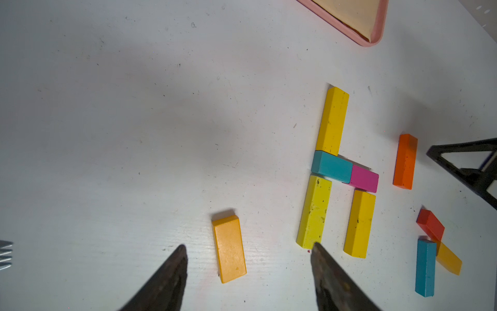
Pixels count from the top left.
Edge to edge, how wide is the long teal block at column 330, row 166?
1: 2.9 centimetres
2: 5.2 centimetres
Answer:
1
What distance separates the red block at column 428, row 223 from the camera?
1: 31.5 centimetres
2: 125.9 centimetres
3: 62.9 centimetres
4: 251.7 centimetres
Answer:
1
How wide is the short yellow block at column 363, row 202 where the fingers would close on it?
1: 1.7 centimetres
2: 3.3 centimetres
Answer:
2
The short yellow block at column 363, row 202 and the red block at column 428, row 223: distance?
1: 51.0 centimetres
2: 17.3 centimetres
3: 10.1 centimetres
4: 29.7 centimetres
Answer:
2
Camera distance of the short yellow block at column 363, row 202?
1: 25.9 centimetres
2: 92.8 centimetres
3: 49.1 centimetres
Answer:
1
